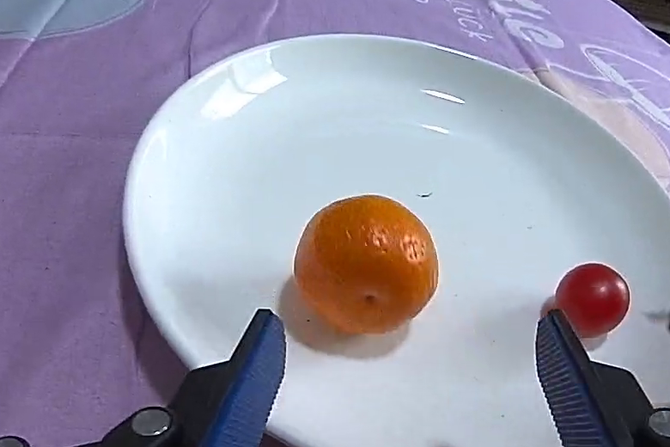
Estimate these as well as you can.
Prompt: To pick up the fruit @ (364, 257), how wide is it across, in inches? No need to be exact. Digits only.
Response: 2

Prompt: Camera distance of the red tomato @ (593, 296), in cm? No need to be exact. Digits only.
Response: 19

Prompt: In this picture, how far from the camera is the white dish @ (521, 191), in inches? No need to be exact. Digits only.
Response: 11

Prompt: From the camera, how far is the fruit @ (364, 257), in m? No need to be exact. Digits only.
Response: 0.16

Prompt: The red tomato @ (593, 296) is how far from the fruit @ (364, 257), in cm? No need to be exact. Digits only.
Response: 9

